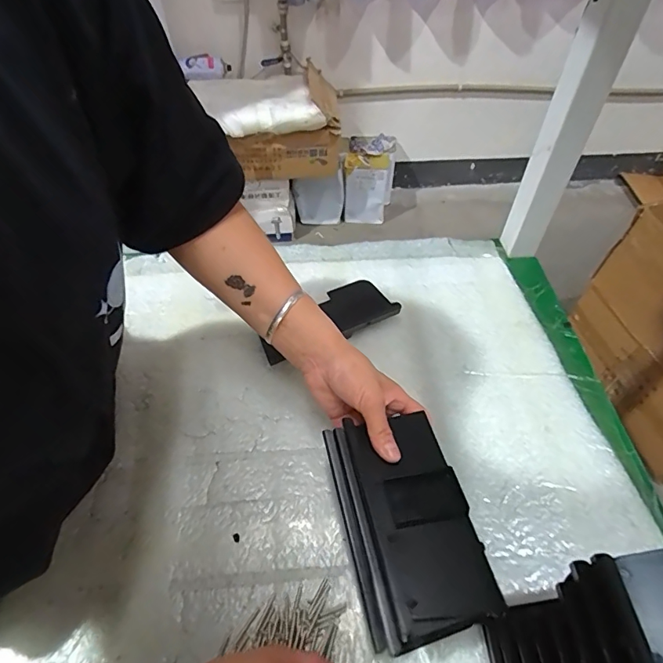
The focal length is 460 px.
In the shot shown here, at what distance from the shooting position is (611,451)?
46.7 cm

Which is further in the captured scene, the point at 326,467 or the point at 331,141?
the point at 331,141

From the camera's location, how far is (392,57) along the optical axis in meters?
1.62

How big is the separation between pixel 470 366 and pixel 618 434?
163mm

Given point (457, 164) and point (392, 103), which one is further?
point (457, 164)

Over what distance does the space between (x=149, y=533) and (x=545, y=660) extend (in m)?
0.33

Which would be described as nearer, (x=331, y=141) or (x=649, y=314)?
(x=649, y=314)

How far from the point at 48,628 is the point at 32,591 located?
35 mm

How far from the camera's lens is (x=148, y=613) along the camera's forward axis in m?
0.38

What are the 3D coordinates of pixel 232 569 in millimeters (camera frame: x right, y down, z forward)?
(-85, 204, 396)

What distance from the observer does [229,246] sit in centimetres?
39.6

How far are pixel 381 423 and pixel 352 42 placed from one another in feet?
5.34

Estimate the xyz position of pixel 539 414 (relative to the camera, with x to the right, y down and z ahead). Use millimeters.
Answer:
(221, 89, 490)

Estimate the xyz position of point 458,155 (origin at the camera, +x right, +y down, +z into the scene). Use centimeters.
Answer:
(52.7, -72.8, 190.8)

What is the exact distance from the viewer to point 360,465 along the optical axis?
38.0cm

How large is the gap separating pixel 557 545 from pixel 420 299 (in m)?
0.31

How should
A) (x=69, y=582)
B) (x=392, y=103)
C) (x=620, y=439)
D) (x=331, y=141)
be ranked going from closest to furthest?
(x=69, y=582)
(x=620, y=439)
(x=331, y=141)
(x=392, y=103)

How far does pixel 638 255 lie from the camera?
3.797 feet

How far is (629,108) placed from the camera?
1873mm

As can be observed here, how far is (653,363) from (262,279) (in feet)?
3.86

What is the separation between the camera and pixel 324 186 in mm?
1892

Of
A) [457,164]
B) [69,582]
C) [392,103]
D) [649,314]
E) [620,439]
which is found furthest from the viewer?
[457,164]

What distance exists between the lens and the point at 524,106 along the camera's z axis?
1.75 metres
